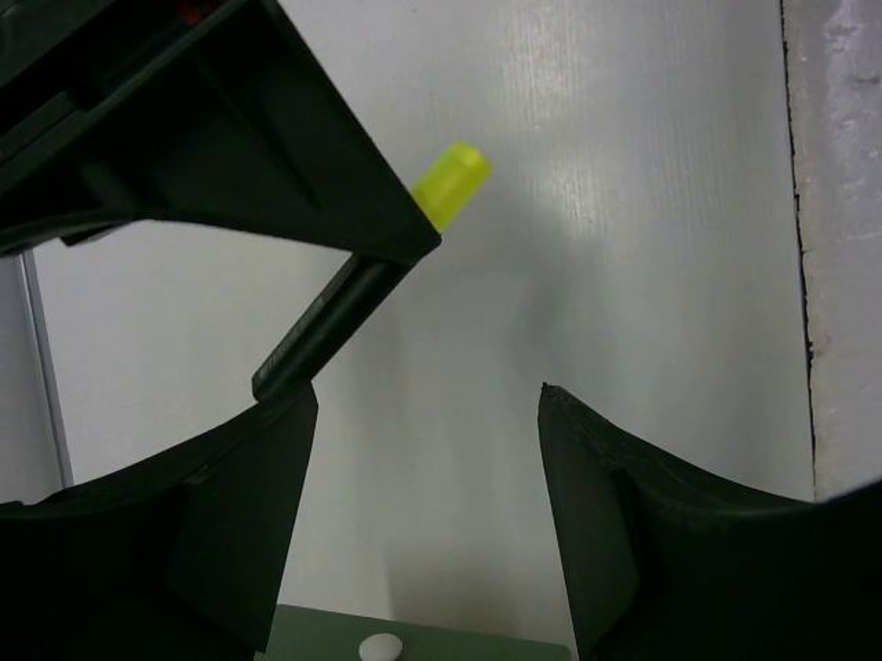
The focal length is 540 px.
The forward distance from the fingertips along the gripper's axis to the yellow highlighter near <458, 175> is 6.0 cm.
To line the gripper up with the yellow highlighter near <458, 175>, it needs to move 1.1 cm to the right.
